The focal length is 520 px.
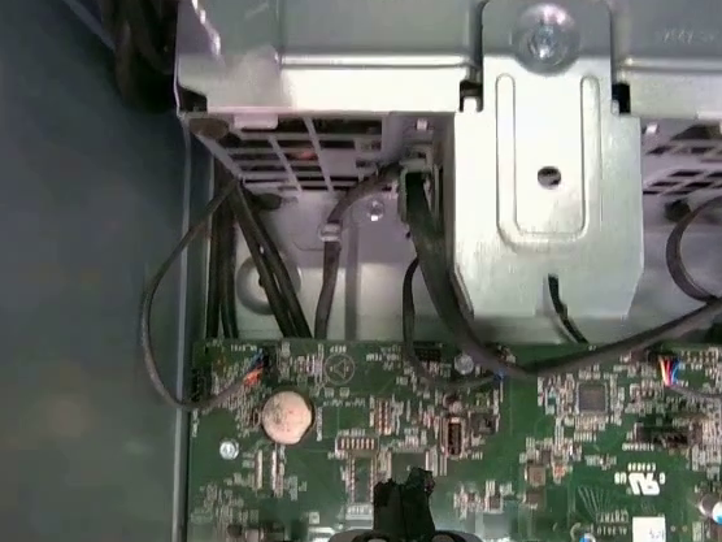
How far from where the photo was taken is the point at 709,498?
20.0cm

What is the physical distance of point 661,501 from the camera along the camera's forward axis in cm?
20.1

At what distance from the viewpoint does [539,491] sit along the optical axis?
20.2 centimetres

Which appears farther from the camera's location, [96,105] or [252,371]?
[252,371]

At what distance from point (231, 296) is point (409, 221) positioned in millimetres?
111

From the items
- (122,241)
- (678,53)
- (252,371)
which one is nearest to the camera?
(678,53)

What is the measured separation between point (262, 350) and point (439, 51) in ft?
0.399

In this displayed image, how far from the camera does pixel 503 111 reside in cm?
13.5

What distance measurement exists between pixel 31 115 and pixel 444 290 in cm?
10.9

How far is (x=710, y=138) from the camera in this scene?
0.496ft

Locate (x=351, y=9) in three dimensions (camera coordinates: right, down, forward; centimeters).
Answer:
(-0.3, -6.9, 13.8)

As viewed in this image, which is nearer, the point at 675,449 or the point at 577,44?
the point at 577,44

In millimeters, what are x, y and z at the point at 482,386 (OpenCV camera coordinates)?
(50, 47, 208)

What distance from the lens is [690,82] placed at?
135 millimetres

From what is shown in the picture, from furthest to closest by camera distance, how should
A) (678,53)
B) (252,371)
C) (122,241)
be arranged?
(252,371), (122,241), (678,53)

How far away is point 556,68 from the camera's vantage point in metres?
0.135

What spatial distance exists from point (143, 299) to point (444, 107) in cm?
11.4

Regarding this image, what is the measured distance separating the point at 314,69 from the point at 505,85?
0.050 m

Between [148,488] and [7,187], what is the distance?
0.373 feet

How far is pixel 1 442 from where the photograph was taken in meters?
0.109

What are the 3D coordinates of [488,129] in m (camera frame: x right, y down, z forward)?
(0.033, -0.037, 0.135)

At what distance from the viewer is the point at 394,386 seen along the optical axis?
0.209 m

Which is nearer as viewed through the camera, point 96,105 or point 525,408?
point 96,105
